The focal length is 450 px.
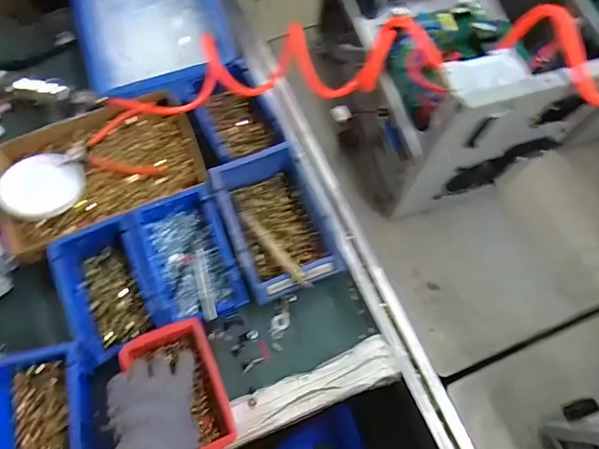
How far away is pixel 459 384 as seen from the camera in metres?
0.58

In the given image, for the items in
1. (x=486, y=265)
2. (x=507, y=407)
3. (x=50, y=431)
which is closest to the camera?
(x=50, y=431)

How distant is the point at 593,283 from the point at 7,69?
37.32 inches

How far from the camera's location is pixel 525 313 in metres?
0.64

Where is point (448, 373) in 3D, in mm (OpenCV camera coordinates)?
(191, 191, 590)

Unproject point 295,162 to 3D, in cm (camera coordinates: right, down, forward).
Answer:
(-0.6, -8.2, 59.7)

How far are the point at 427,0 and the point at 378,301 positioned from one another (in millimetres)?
408

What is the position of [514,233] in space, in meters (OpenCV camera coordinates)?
(0.311, 0.012, 0.667)

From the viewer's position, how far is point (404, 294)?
2.112 feet

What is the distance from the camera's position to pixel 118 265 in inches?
23.00

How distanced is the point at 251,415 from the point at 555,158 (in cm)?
57.8

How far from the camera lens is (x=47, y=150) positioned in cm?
60.6

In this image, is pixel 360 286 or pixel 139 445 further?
pixel 360 286

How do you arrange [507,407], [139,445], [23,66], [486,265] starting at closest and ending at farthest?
[139,445], [507,407], [486,265], [23,66]

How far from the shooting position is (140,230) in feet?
1.80

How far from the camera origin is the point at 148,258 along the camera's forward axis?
544 mm

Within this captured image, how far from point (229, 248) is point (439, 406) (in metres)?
0.33

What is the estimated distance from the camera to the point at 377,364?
0.57 metres

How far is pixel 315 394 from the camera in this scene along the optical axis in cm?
55.3

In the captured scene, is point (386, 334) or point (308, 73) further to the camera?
point (386, 334)

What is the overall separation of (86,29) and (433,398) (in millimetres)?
742

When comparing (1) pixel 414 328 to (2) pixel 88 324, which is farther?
(1) pixel 414 328

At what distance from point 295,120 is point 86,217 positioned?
348mm
